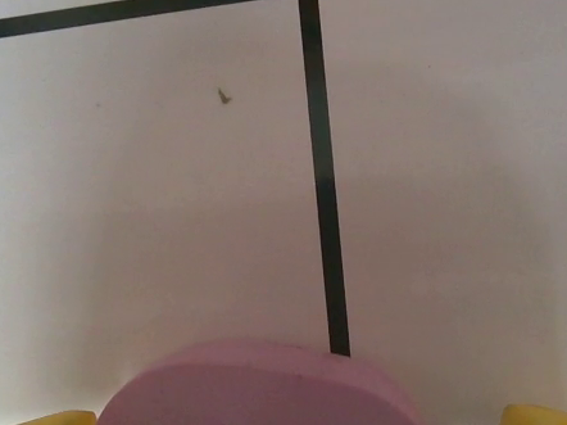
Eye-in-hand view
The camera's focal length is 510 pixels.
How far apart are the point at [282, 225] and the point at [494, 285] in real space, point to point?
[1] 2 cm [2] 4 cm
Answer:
[2] 4 cm
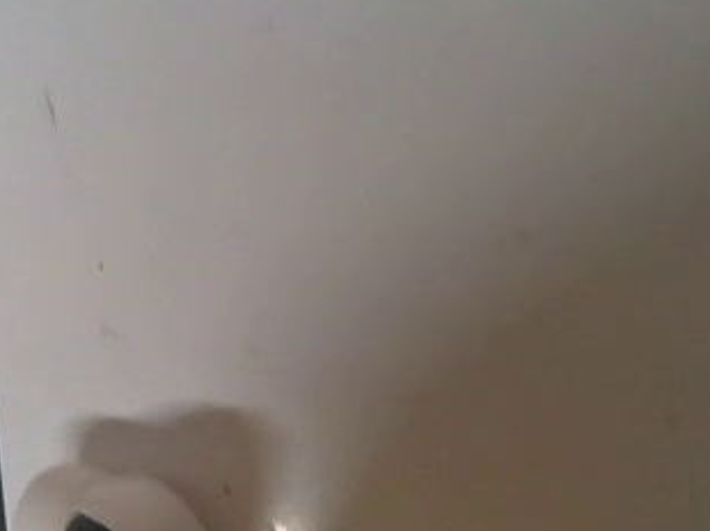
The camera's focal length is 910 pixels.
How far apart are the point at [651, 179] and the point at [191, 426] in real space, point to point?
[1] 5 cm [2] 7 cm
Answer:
[1] 5 cm
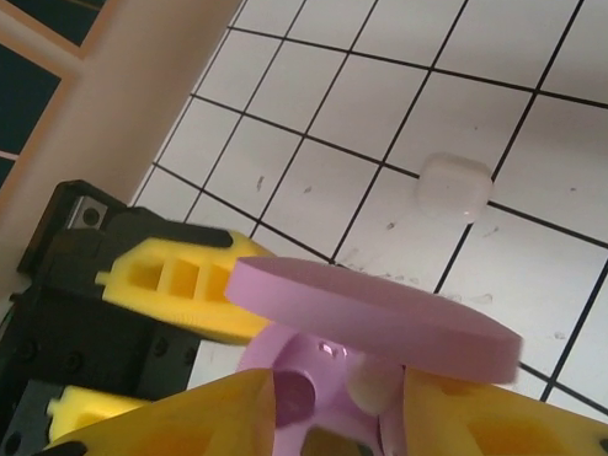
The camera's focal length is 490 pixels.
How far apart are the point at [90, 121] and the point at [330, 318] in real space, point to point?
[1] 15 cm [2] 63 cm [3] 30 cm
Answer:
[2] 63 cm
